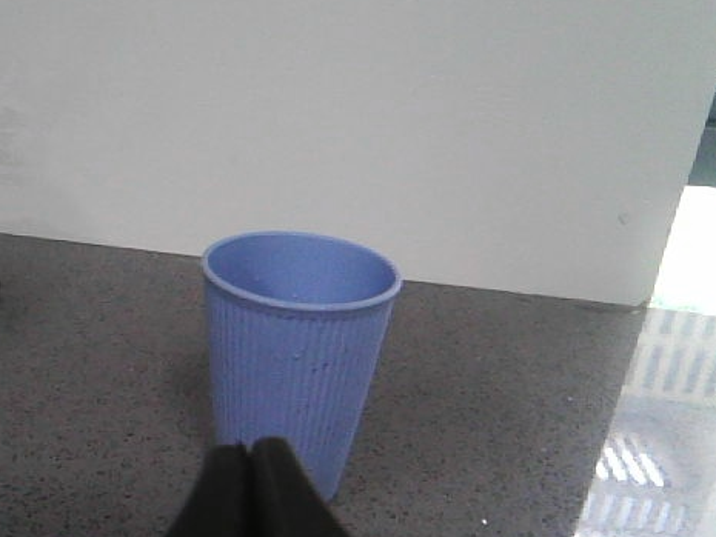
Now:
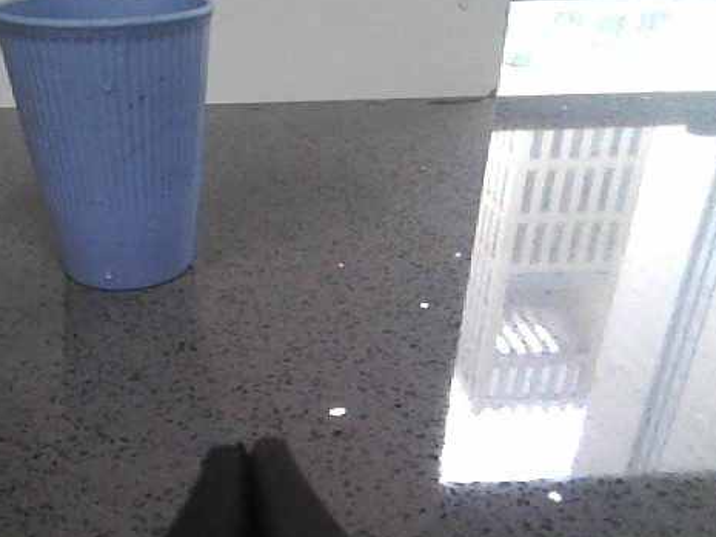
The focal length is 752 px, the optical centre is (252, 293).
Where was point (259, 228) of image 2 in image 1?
[402, 452]
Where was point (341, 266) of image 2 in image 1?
[484, 524]
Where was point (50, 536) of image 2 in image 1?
out of view
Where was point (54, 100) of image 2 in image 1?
[246, 356]
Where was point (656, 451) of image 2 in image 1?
out of view
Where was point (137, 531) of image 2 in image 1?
out of view
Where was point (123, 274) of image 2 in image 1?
hidden
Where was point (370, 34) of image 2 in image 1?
[526, 236]
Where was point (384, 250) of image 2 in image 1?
[528, 506]
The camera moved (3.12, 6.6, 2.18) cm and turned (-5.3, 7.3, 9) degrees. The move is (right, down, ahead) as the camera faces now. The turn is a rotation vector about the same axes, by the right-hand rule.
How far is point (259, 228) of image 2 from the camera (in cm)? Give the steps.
Same point in image 1: (402, 452)
Lens distortion: small
Corrected for the turn = (402, 452) rotated by (5.3, -7.3, -9) degrees = (320, 361)
Shift in y = 361 − 228 = 133 px
Pixels from centre = 361 − 293 = 68 px
Depth = (focal length × move down − pixels from centre × move ahead) / shift = (752 × 6.6 − 68 × 2.18) / 133 = (4963.2 − 148.24) / 133 = 4814.96 / 133 = 36.2 cm
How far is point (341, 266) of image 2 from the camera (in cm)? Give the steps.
Same point in image 1: (484, 524)
Lens distortion: small
Corrected for the turn = (484, 524) rotated by (5.3, -7.3, -9) degrees = (405, 414)
Shift in y = 414 − 266 = 148 px
Pixels from centre = 414 − 293 = 121 px
Depth = (focal length × move down − pixels from centre × move ahead) / shift = (752 × 6.6 − 121 × 2.18) / 148 = (4963.2 − 263.78) / 148 = 4699.42 / 148 = 31.8 cm
